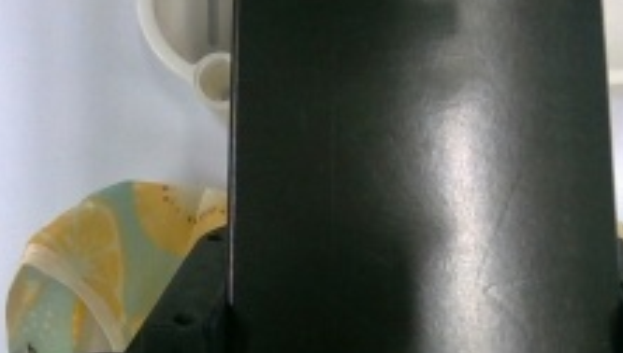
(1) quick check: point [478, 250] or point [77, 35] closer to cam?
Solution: point [478, 250]
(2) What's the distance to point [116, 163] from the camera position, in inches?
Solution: around 8.4 in
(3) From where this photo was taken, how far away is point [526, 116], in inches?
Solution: around 3.1 in
